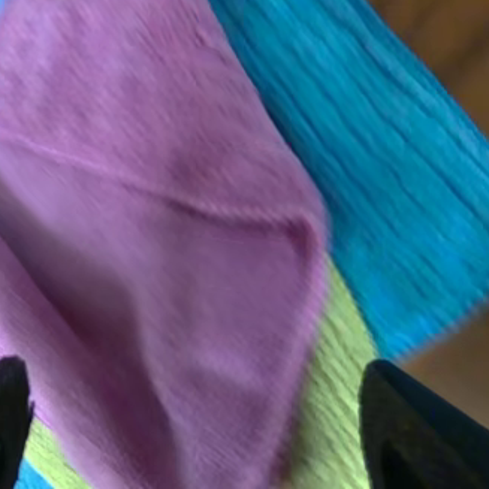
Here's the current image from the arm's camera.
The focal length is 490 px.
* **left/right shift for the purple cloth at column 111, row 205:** 2.6 centimeters left.
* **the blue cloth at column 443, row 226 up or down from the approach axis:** Up.
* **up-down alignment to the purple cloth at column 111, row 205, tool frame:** 0.9 centimeters up.
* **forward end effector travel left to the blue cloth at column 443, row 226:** 3.1 centimeters.
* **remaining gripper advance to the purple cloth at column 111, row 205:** 7.4 centimeters.
